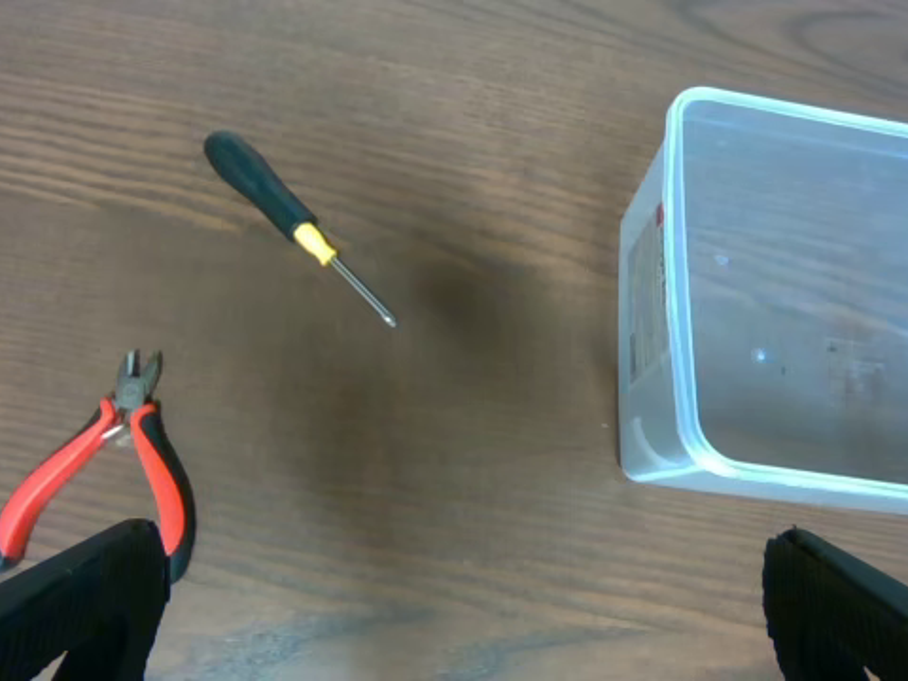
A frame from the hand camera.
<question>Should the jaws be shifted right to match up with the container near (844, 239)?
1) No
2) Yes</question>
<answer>2)</answer>
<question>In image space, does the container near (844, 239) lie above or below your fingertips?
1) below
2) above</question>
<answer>2)</answer>
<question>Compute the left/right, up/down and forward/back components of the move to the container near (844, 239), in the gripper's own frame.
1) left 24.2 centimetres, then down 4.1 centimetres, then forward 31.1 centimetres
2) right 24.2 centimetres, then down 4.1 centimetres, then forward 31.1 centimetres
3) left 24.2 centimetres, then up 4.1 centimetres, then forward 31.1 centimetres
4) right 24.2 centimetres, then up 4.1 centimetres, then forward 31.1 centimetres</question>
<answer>2)</answer>
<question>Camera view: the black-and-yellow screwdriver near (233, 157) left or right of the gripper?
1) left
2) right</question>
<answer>1)</answer>
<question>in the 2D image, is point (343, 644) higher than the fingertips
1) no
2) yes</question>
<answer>1)</answer>
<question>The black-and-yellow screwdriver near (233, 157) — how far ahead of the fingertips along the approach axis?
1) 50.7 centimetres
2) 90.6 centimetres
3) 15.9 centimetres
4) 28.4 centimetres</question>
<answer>4)</answer>
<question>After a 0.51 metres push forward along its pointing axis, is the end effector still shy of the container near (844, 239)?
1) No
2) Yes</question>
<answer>1)</answer>
